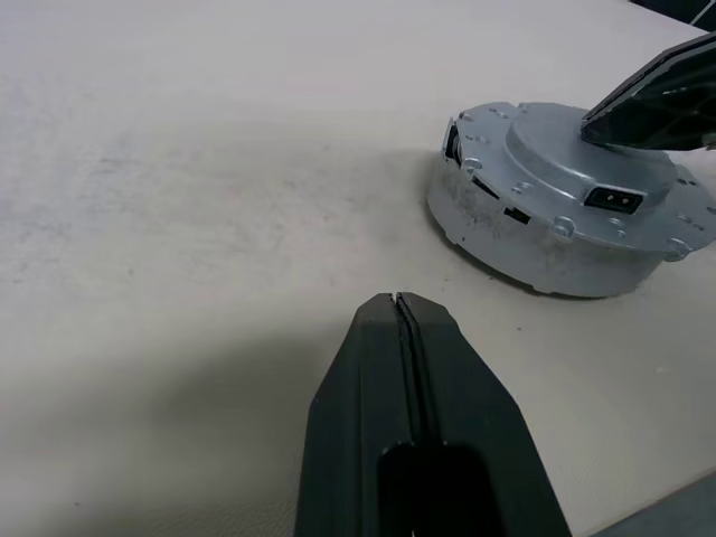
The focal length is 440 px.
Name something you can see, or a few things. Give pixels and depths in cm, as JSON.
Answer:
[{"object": "round motor housing", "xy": [527, 252], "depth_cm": 14.2}]

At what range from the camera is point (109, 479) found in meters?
0.091

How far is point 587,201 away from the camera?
139 mm

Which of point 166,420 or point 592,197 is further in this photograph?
point 592,197

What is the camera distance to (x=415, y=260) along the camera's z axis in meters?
0.155

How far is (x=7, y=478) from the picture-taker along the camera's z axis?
90mm

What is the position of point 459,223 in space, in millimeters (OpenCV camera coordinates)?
(36, -17, 154)

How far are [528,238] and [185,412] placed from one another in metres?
0.111

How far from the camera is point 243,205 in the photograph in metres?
0.162

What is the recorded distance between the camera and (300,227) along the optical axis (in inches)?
6.22

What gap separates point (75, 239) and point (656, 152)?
0.208m

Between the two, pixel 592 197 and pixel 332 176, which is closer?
pixel 592 197

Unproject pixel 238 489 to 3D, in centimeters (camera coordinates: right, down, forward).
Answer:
(-2.6, 4.7, 9.3)

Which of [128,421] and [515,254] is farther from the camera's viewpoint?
[515,254]

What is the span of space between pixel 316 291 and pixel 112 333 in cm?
5.8

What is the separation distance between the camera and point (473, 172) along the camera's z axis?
0.145 m

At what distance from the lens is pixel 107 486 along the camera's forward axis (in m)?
0.091

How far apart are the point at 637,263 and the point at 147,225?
16.2cm
